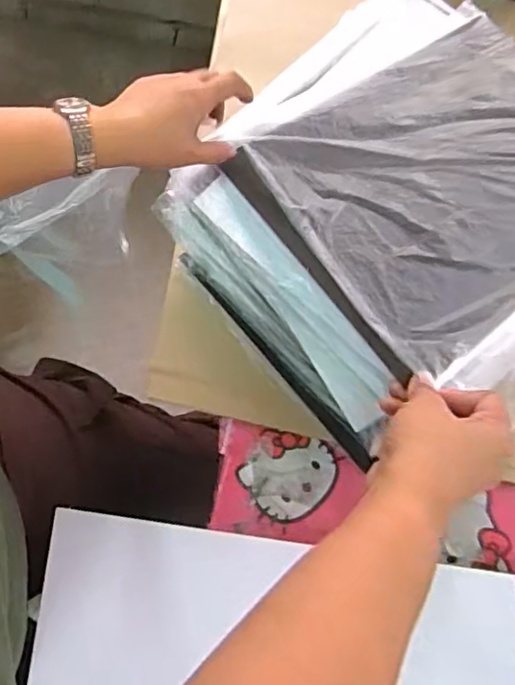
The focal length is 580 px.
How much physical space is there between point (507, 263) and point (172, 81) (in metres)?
0.333

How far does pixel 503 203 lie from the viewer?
58.0 centimetres

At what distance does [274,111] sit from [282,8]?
0.661ft

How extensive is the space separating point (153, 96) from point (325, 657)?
1.226 feet

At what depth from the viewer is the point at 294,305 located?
1.703 feet

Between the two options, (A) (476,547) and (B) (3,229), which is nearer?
(B) (3,229)

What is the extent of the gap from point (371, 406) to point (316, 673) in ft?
0.778

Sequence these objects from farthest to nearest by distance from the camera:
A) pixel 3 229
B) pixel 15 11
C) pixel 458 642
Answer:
pixel 15 11, pixel 458 642, pixel 3 229

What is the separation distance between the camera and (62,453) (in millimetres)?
552

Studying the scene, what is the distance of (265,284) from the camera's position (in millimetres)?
517

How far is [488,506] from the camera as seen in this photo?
1.956ft

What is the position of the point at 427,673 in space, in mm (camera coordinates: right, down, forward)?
(116, 245, 562)

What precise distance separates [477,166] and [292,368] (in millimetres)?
260

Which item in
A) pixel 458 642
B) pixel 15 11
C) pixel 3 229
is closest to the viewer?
pixel 3 229

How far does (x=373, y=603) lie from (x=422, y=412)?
0.136 meters

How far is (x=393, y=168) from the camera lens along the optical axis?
0.556 metres

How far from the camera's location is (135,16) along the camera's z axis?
4.238 feet

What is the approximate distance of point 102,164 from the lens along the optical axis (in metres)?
0.421

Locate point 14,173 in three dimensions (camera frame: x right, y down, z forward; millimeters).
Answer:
(-182, -128, 387)

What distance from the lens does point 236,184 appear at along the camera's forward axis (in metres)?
0.510

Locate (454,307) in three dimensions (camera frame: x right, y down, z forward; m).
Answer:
(0.153, -0.040, 0.535)

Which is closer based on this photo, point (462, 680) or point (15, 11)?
point (462, 680)
